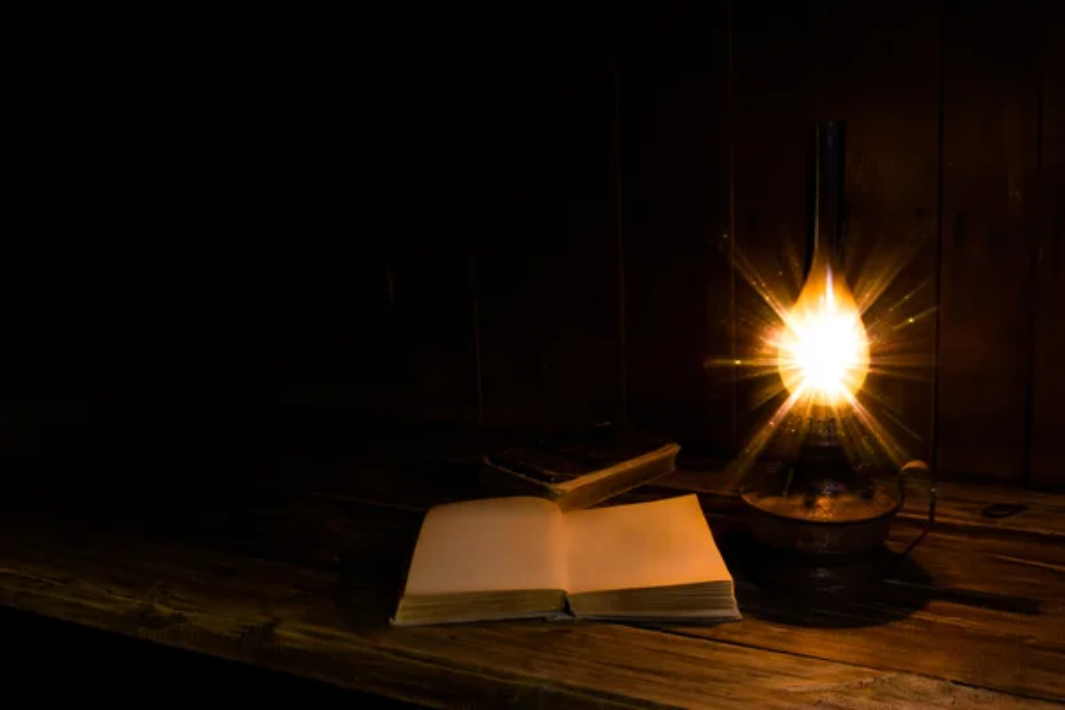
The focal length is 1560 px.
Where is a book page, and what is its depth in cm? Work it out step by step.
Pixel: (641, 547)
Endpoints: (568, 549), (716, 545)
Apparent size = √((716 − 568)² + (549 − 545)²) = 148 px
Real size ≈ 11.3 cm
Depth = focal length × real size / apparent size = 1560 × 11.3 / 148 = 119.1 cm
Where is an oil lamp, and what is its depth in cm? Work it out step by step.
Pixel: (822, 428)
Endpoints: (819, 595), (826, 123)
Apparent size = √((826 − 819)² + (595 − 123)²) = 472 px
Real size ≈ 36.4 cm
Depth = focal length × real size / apparent size = 1560 × 36.4 / 472 = 120.3 cm
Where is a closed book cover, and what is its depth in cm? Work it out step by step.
Pixel: (581, 465)
Endpoints: (481, 478), (677, 453)
Apparent size = √((677 − 481)² + (478 − 453)²) = 198 px
Real size ≈ 17.6 cm
Depth = focal length × real size / apparent size = 1560 × 17.6 / 198 = 138.7 cm
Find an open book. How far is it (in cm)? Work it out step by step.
Pixel: (567, 563)
Endpoints: (410, 563), (723, 563)
Apparent size = 723 − 410 = 313 px
Real size ≈ 23.3 cm
Depth = focal length × real size / apparent size = 1560 × 23.3 / 313 = 116.1 cm
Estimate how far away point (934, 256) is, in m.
1.383
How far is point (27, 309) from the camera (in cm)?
163.3
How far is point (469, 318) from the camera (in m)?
1.629
